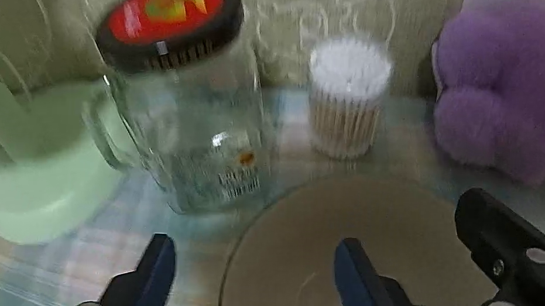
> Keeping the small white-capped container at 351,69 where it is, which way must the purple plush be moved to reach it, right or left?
left
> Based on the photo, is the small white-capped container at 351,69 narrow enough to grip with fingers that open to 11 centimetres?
yes
